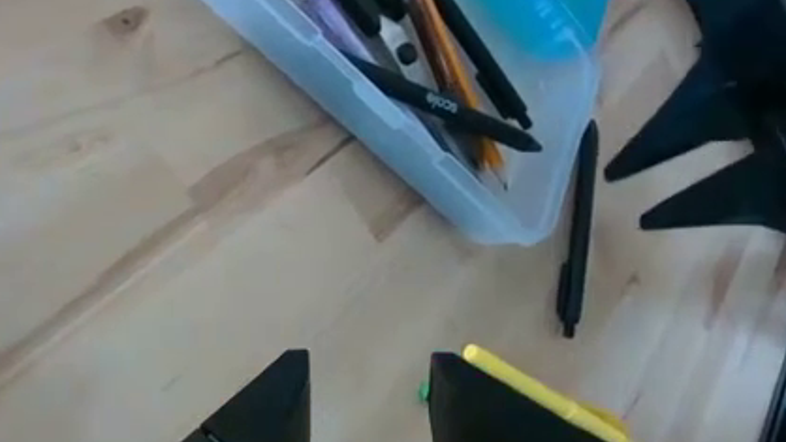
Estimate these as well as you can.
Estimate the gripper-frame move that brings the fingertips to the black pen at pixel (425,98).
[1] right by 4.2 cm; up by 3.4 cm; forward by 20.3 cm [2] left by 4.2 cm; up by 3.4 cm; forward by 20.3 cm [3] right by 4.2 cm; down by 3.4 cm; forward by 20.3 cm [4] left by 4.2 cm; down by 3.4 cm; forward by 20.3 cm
[1]
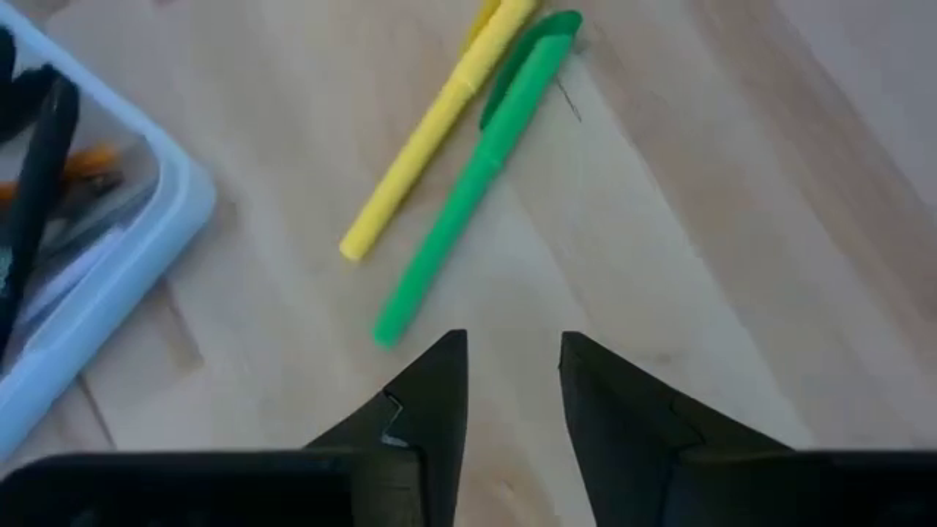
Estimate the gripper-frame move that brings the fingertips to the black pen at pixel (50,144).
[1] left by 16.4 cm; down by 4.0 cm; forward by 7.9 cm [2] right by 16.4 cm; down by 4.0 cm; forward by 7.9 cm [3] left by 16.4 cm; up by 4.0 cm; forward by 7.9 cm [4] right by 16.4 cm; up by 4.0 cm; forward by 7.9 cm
[3]
